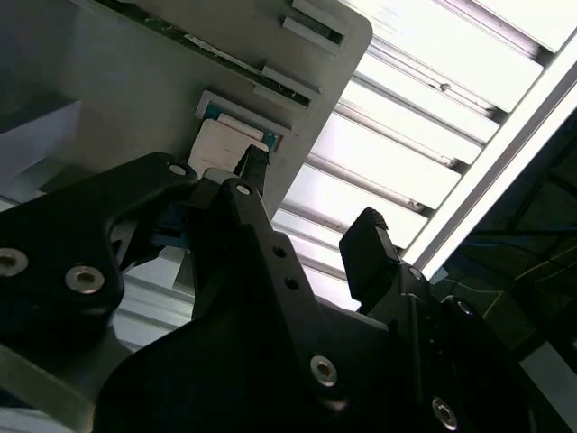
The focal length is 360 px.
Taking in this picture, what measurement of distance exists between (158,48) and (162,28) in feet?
0.056

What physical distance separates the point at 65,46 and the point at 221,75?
0.296 feet

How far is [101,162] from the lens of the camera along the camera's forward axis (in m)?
0.239

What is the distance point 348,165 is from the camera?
24.8 centimetres

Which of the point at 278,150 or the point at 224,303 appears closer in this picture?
the point at 224,303

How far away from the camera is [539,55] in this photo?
8.55 inches

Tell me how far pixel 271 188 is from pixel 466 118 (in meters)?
0.138

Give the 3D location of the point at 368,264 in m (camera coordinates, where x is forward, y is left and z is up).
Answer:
(0.135, -0.031, -0.019)

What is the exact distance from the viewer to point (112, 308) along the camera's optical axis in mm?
63

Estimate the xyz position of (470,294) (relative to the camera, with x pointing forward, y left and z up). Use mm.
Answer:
(1383, -714, -314)

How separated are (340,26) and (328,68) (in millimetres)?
32

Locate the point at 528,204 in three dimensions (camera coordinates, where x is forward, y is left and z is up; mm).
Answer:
(1152, -788, 31)

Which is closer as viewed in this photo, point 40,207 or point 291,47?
point 40,207

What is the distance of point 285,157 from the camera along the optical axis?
23.7 centimetres

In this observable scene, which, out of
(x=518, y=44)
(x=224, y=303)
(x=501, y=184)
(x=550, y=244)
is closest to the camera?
(x=224, y=303)

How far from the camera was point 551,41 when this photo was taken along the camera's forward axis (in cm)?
21.1

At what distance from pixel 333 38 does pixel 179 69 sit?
0.091m

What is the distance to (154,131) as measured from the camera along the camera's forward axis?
0.228m

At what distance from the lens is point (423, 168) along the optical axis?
251 millimetres

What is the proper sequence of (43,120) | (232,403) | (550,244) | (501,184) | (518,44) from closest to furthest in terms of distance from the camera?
1. (232,403)
2. (43,120)
3. (518,44)
4. (501,184)
5. (550,244)

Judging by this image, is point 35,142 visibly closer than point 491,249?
Yes

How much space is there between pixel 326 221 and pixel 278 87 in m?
0.112

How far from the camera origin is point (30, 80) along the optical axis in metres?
0.213
